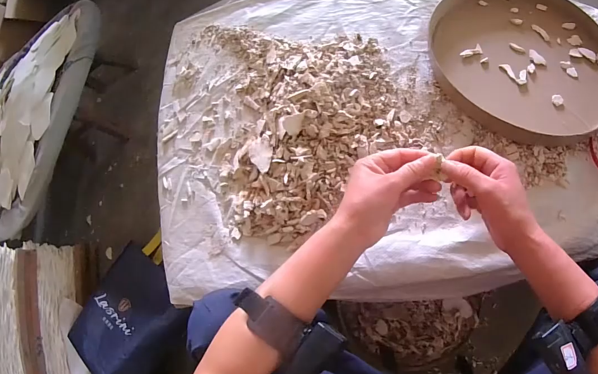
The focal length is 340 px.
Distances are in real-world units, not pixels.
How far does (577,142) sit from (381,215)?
13.01 inches

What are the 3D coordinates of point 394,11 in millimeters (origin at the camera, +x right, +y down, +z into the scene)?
(140, -303, 512)

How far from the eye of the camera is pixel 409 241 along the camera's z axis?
0.42 metres

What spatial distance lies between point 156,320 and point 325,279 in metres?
0.65

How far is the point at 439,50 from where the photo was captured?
46.9 cm

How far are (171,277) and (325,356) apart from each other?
0.36 meters

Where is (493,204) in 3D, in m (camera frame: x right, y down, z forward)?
(0.174, 0.010, 0.275)

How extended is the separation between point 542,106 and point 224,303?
488 mm

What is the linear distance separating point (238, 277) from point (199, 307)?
135 mm

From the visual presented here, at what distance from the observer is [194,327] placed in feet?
1.17

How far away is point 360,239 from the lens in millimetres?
313

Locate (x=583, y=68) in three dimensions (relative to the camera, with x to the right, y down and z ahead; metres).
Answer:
(0.417, -0.219, 0.379)

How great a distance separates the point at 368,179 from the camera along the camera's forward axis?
322 mm

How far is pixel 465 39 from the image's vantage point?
45.6 cm

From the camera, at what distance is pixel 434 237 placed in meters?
0.41

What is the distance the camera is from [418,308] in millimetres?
614

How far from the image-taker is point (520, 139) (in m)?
0.40
